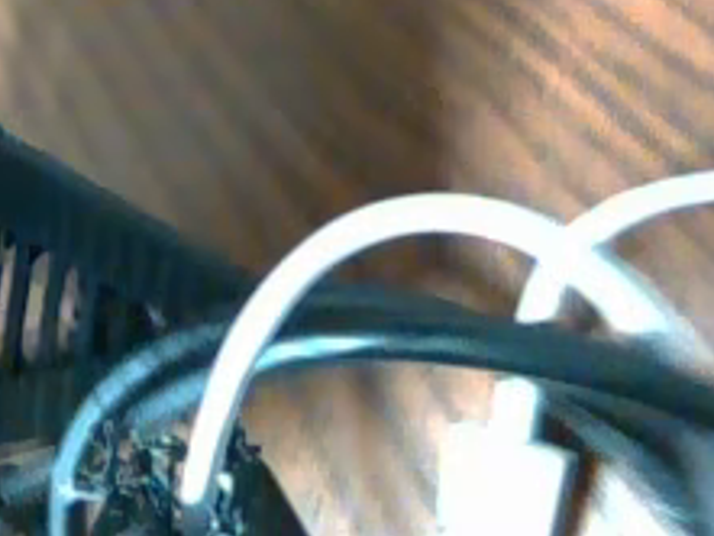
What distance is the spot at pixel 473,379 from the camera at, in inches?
5.9 inches

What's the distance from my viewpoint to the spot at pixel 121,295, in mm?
136 millimetres

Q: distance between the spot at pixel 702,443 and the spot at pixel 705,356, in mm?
13 millimetres

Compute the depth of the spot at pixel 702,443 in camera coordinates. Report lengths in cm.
12.1 centimetres

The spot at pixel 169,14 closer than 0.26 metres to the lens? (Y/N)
Y

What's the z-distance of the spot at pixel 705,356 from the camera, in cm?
13.1 centimetres

